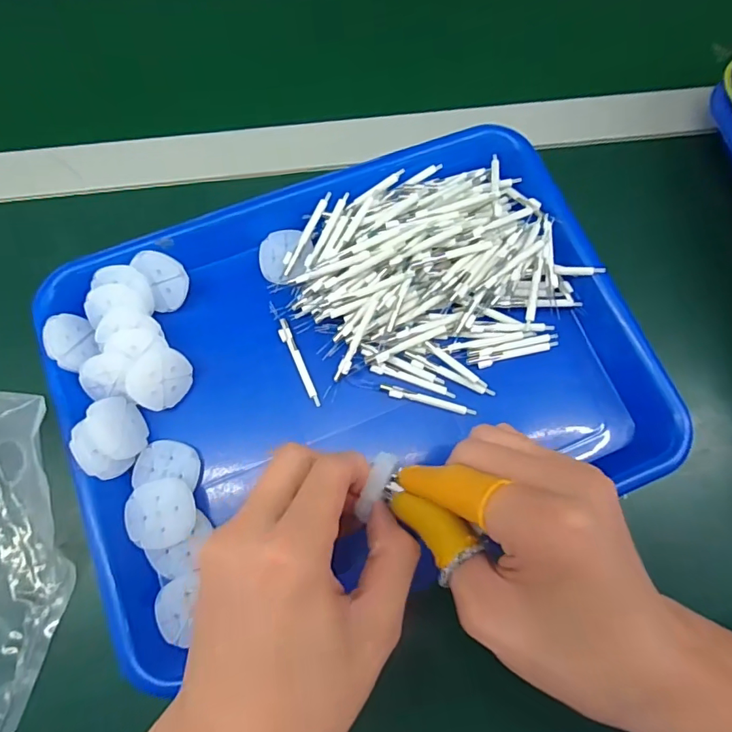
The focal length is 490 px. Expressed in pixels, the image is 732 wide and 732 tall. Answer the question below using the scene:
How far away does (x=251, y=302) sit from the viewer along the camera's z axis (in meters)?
0.31

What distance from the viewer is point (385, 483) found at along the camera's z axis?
0.24 meters

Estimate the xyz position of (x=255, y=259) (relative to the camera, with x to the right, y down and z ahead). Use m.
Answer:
(-0.071, -0.069, 0.315)

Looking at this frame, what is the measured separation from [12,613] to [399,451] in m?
0.23

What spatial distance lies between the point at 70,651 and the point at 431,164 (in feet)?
1.18

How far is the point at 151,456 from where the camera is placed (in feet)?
0.91

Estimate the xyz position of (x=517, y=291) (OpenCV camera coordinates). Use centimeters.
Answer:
(9.6, -4.8, 31.0)

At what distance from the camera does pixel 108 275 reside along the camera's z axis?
287 mm

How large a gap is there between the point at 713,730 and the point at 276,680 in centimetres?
16.7

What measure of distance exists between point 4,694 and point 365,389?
0.818 feet

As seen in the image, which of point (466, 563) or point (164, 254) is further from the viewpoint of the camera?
point (164, 254)

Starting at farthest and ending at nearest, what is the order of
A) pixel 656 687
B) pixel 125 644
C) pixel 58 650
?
pixel 58 650 > pixel 125 644 > pixel 656 687

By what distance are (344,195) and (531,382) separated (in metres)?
0.17

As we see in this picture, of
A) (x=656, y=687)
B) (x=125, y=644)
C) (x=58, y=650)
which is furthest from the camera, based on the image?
(x=58, y=650)

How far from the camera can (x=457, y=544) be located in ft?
0.69

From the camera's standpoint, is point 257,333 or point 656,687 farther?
point 257,333

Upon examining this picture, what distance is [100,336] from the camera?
0.28m

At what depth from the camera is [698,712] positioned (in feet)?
0.61

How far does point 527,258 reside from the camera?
30.7 cm

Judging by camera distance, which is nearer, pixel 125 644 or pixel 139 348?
pixel 125 644

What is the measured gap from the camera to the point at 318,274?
0.976 ft

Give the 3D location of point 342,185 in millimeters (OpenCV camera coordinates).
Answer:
(-15, -115, 310)

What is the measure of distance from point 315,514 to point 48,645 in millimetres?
194
